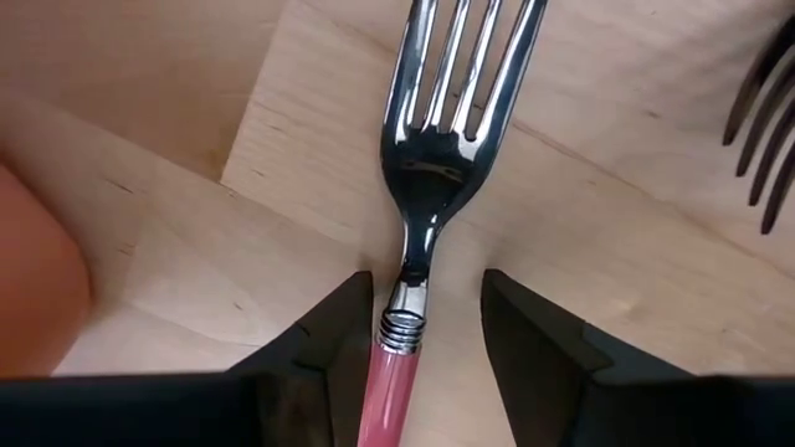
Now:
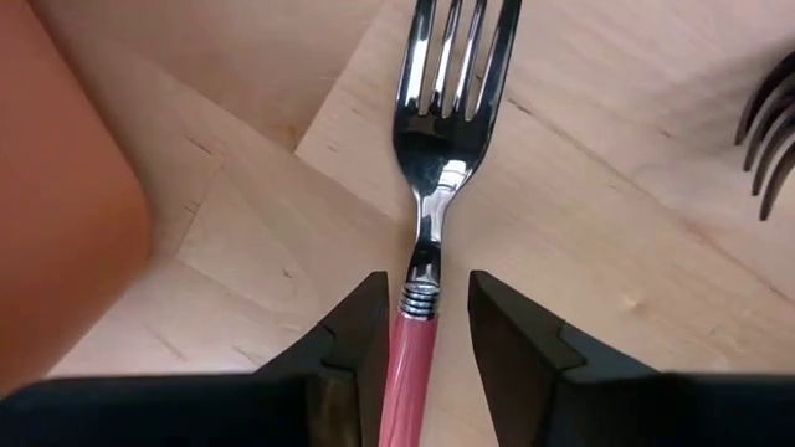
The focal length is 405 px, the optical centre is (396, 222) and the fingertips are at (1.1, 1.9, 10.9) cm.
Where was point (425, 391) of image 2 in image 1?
[401, 426]
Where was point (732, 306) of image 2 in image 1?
[746, 301]
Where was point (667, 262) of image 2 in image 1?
[665, 261]
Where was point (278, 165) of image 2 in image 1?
[205, 196]
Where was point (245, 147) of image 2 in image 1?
[165, 181]
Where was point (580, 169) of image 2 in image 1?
[550, 166]
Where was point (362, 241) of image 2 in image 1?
[311, 268]
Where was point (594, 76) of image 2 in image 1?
[555, 54]
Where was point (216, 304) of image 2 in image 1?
[174, 341]
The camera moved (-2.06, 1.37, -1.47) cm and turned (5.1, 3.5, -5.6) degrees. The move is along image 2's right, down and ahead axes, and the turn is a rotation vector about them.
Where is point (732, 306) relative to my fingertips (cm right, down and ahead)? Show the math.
Same point in image 1: (746, 301)
Lens distortion: small
Corrected for the turn = (746, 301) rotated by (-5.1, -3.5, 5.6) degrees = (702, 366)
Parallax in y = 366 - 306 = 60 px
Pixels from centre = 366 - 222 = 144 px
Depth = (focal length * move down - pixels from centre * move ahead) / parallax = (405 * 1.37 - 144 * (-1.47)) / 60 = (554.85 - (-211.68)) / 60 = 766.53 / 60 = 12.8 cm
Right of the camera ≈ 10.8 cm
Down from the camera ≈ 2.7 cm
From the fingertips = (right, down, depth) - fingertips = (10.8, 2.7, 12.8) - (1.1, 1.9, 10.9) = (9.7, 0.8, 1.9) cm
Between the fingers? no
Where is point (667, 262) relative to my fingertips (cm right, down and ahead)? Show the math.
Same point in image 1: (665, 261)
Lens distortion: small
Corrected for the turn = (665, 261) rotated by (-5.1, -3.5, 5.6) degrees = (628, 320)
Parallax in y = 320 - 262 = 58 px
Pixels from centre = 320 - 222 = 98 px
Depth = (focal length * move down - pixels from centre * move ahead) / parallax = (405 * 1.37 - 98 * (-1.47)) / 58 = (554.85 - (-144.06)) / 58 = 698.91 / 58 = 12.1 cm
Right of the camera = (x - centre x) * depth / focal length = (667 - 396) * 12.1 / 405 = 8.1 cm
Down from the camera = (y - centre y) * depth / focal length = (262 - 222) * 12.1 / 405 = 1.2 cm
From the fingertips = (right, down, depth) - fingertips = (8.1, 1.2, 12.1) - (1.1, 1.9, 10.9) = (7.0, -0.7, 1.2) cm
Between the fingers? no
